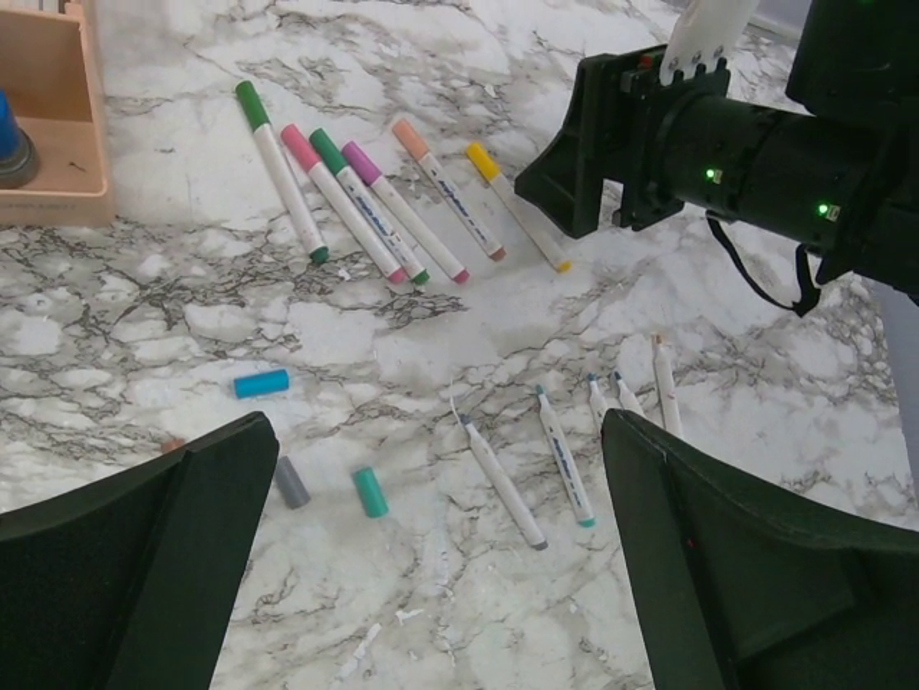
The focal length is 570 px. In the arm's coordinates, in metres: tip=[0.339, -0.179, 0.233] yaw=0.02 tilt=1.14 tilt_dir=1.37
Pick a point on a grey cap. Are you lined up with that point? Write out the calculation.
Grey cap: pixel (289, 482)
Where the gripper would land, going straight down: (291, 452)
Offset right in the picture ≈ -0.001 m
Offset up in the picture ≈ -0.018 m
Picture right, in the arm's axes = (cos(yaw), sin(yaw)) = (cos(0.02), sin(0.02)) = (1.000, 0.020)
Picture up, in the arm's axes = (-sin(yaw), cos(yaw)) = (-0.020, 1.000)
Move = offset right × picture right + offset up × picture up = -0.001 × (1.000, 0.020) + (-0.018) × (-0.020, 1.000) = (-0.001, -0.018) m
Target = tip + move = (0.339, -0.179) + (-0.001, -0.018) = (0.338, -0.197) m
Length of the move = √((-0.001)² + (-0.018)²) = 0.018 m
Lined up (within 0.02 m)? 0.018 < 0.02, so yes
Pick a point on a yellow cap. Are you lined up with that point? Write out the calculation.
Yellow cap: pixel (486, 166)
Where the gripper would land, going straight down: (291, 452)
Offset right in the picture ≈ 0.128 m
Offset up in the picture ≈ 0.217 m
Picture right, in the arm's axes = (cos(yaw), sin(yaw)) = (cos(0.02), sin(0.02)) = (1.000, 0.020)
Picture up, in the arm's axes = (-sin(yaw), cos(yaw)) = (-0.020, 1.000)
Move = offset right × picture right + offset up × picture up = 0.128 × (1.000, 0.020) + 0.217 × (-0.020, 1.000) = (0.124, 0.220) m
Target = tip + move = (0.339, -0.179) + (0.124, 0.220) = (0.463, 0.041) m
Length of the move = √(0.124² + 0.220²) = 0.253 m
Lined up (within 0.02 m)? 0.253 ≥ 0.02, so no
